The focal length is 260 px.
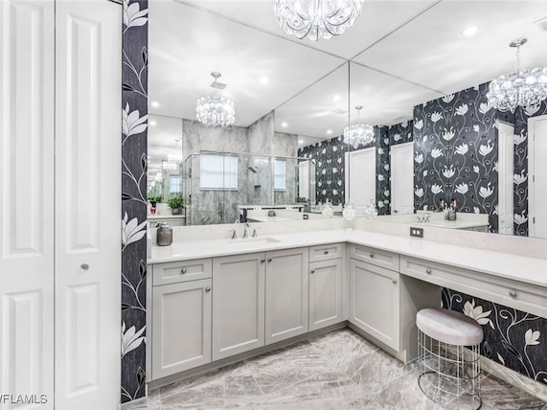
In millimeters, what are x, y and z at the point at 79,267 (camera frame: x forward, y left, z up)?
(1423, 1019, -331)

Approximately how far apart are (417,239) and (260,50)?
2.23 meters

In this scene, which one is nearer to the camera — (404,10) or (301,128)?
(404,10)

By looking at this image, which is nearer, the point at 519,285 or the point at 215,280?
the point at 519,285

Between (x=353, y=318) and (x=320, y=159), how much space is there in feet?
5.59

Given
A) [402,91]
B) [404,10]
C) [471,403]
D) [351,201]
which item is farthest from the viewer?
[351,201]

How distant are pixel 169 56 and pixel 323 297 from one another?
7.90 feet

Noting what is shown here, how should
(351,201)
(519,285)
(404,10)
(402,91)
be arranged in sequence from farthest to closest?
(351,201), (402,91), (404,10), (519,285)

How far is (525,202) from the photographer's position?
64.4 inches

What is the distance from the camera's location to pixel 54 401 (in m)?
1.40

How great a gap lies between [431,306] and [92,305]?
2390 millimetres

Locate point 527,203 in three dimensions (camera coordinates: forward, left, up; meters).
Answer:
(1.63, -1.68, 0.01)

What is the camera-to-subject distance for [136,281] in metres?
1.55

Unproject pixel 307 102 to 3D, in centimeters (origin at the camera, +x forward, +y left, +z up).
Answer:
(285, -38, 114)

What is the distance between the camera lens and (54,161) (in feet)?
4.53

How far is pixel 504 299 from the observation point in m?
1.33

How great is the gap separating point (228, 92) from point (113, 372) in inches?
88.6

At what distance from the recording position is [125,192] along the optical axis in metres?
1.52

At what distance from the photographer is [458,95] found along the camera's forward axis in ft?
6.78

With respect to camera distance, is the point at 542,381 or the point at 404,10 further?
the point at 404,10

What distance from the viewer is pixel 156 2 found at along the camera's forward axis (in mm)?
1924

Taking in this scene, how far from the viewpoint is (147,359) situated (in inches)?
65.4

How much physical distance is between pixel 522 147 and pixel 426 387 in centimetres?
174
